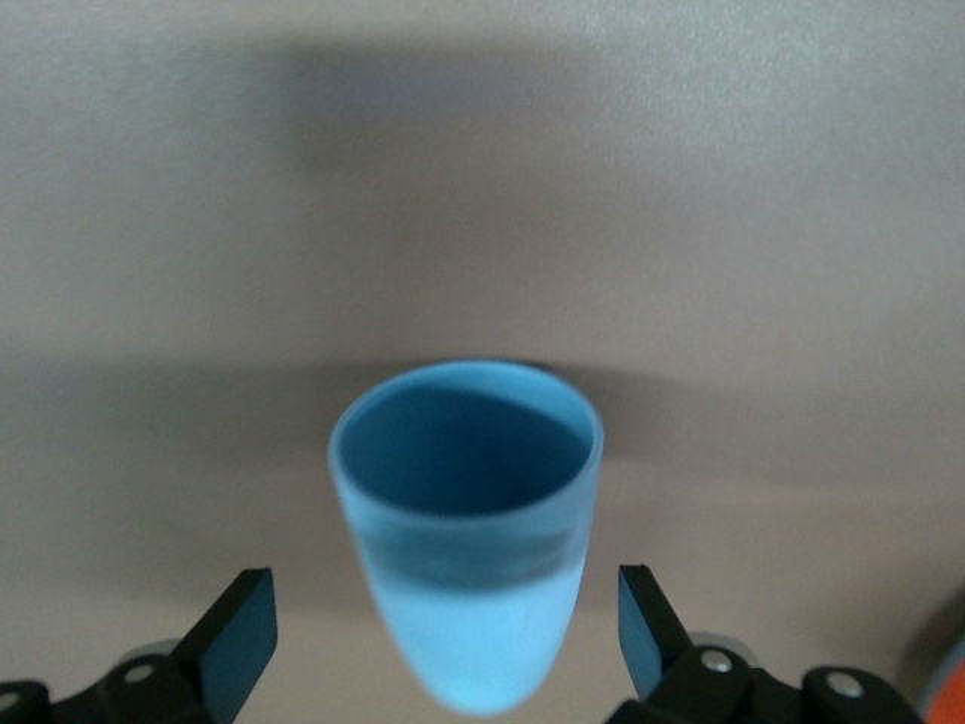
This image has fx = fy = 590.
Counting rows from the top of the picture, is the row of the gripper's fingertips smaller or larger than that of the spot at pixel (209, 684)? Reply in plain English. The row number is smaller for the gripper's fingertips.
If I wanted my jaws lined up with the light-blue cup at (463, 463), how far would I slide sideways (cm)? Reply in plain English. 0.3 centimeters to the right or so.
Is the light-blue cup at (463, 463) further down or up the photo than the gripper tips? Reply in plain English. The light-blue cup at (463, 463) is further up in the photo.
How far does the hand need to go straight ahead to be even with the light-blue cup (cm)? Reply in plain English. About 5.2 centimeters, forward only.
